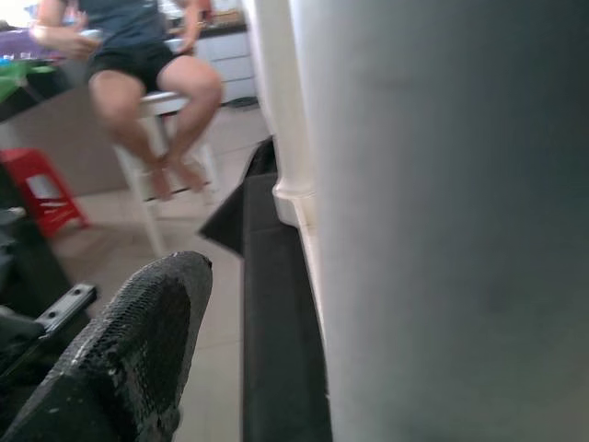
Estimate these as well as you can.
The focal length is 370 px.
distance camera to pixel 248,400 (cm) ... 23.0
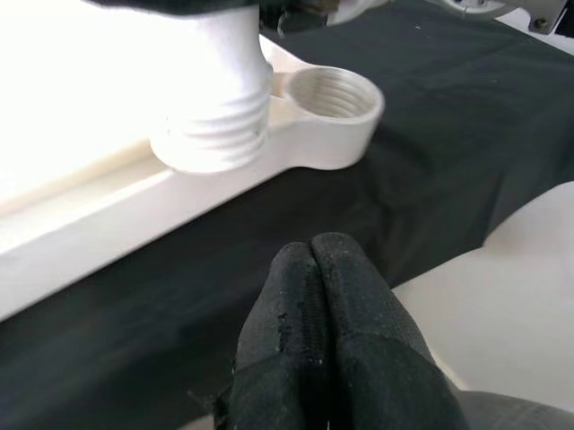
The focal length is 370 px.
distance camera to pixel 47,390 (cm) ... 15.9
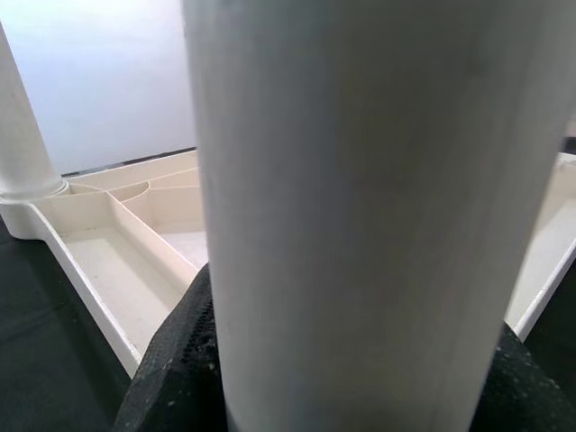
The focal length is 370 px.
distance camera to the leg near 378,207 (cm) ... 4.8
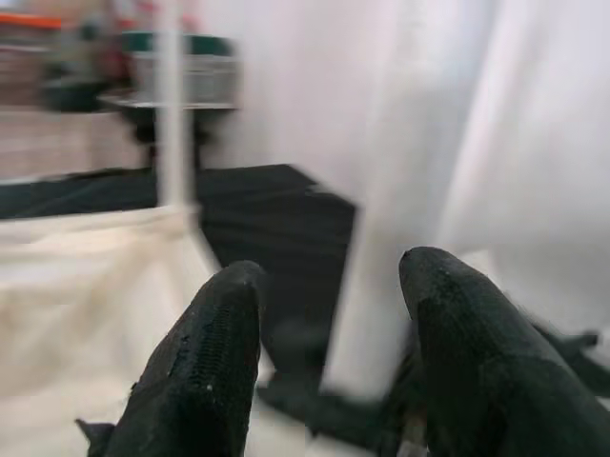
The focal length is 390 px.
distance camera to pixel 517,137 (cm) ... 47.5
